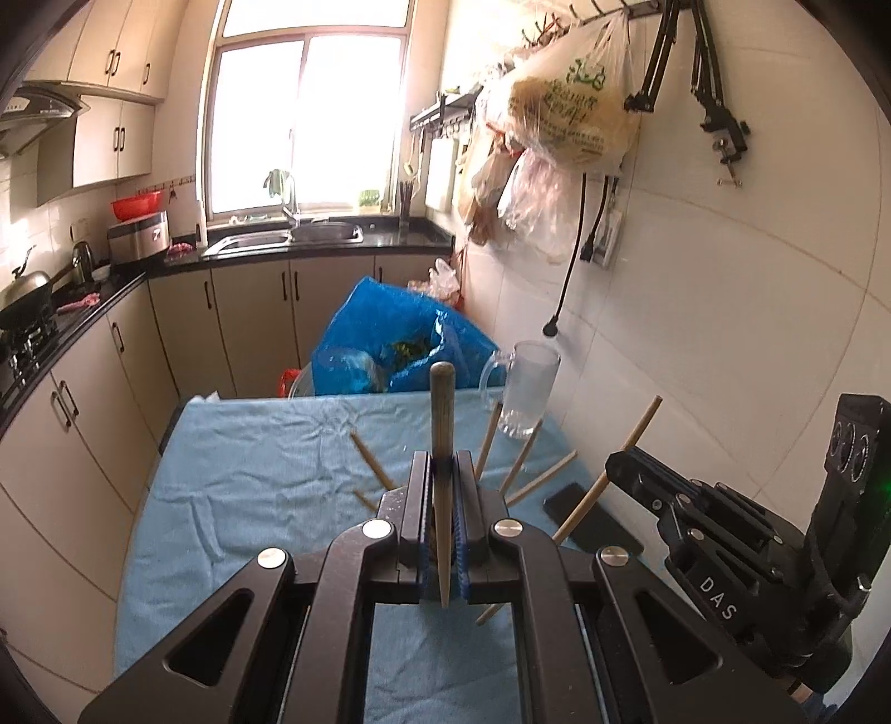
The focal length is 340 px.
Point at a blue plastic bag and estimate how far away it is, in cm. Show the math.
Location: (378, 318)
Edges: (322, 337), (479, 330)
Size in the image = sqrt((479 - 322)**2 + (337 - 330)**2) = 157 px
True size ~ 39.4 cm
Distance from the camera = focal length * true size / size in the image = 340 * 39.4 / 157 = 85.3 cm
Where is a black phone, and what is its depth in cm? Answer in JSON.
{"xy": [598, 529], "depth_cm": 41.8}
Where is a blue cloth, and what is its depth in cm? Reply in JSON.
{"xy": [249, 476], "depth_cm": 43.3}
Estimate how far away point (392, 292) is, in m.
0.822
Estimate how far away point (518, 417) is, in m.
0.572
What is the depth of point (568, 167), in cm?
51.0
